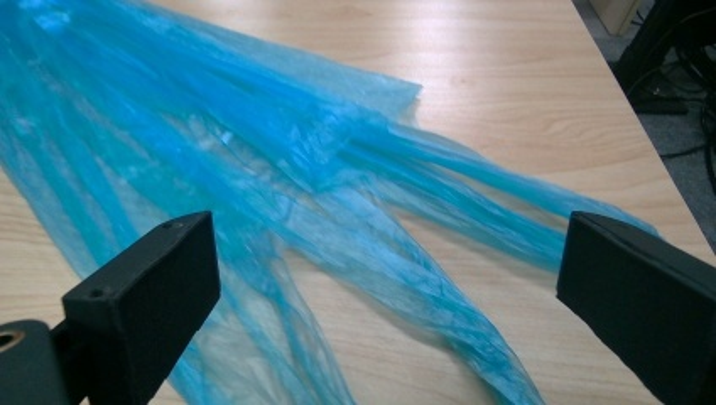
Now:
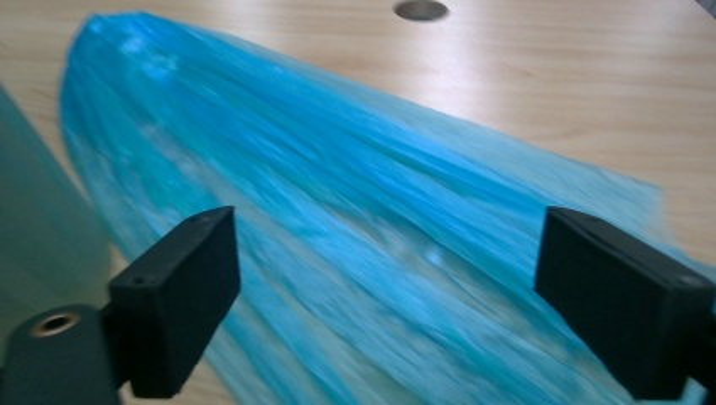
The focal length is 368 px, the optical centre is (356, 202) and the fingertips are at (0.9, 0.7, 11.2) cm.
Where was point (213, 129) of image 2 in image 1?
[83, 61]
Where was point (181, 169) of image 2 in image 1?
[49, 89]
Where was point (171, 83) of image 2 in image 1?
[59, 30]
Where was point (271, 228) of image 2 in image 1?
[106, 125]
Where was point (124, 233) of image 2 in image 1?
out of view
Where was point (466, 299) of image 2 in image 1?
[238, 165]
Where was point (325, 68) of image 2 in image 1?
[197, 17]
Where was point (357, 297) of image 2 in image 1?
[156, 165]
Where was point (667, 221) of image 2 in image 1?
[420, 110]
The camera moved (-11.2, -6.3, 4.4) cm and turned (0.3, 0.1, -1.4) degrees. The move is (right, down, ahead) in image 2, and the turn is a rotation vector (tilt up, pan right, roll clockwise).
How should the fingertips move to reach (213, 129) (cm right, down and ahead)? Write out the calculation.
In image 1: (83, 61)
Lens distortion: small
With the camera's turn undone = (83, 61) rotated by (-0.3, -0.1, 1.4) degrees = (86, 56)
Shift in x = 86 - 213 = -127 px
Pixels from centre = 86 - 356 = -270 px
Depth = (focal length · move right - pixels from centre · move ahead) / shift = (368 · (-11.2) - (-270) · 4.4) / (-127) = (-4121.6 - (-1188)) / (-127) = -2933.6 / (-127) = 23.1 cm
Right of the camera = (x - centre x) · depth / focal length = (213 - 356) · 23.1 / 368 = -9.0 cm
Down from the camera = (y - centre y) · depth / focal length = (129 - 202) · 23.1 / 368 = -4.6 cm
From the fingertips = (right, down, depth) - fingertips = (-9.0, -4.6, 23.1) - (0.9, 0.7, 11.2) = (-9.9, -5.3, 11.9) cm
Between the fingers? no
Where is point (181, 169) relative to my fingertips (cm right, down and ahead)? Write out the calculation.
In image 1: (49, 89)
Lens distortion: small
With the camera's turn undone = (49, 89) rotated by (-0.3, -0.1, 1.4) degrees = (51, 83)
Shift in x = 51 - 181 = -130 px
Pixels from centre = 51 - 356 = -305 px
Depth = (focal length · move right - pixels from centre · move ahead) / shift = (368 · (-11.2) - (-305) · 4.4) / (-130) = (-4121.6 - (-1342)) / (-130) = -2779.6 / (-130) = 21.4 cm
Right of the camera = (x - centre x) · depth / focal length = (181 - 356) · 21.4 / 368 = -10.2 cm
Down from the camera = (y - centre y) · depth / focal length = (169 - 202) · 21.4 / 368 = -1.9 cm
From the fingertips = (right, down, depth) - fingertips = (-10.2, -1.9, 21.4) - (0.9, 0.7, 11.2) = (-11.1, -2.6, 10.2) cm
Between the fingers? no
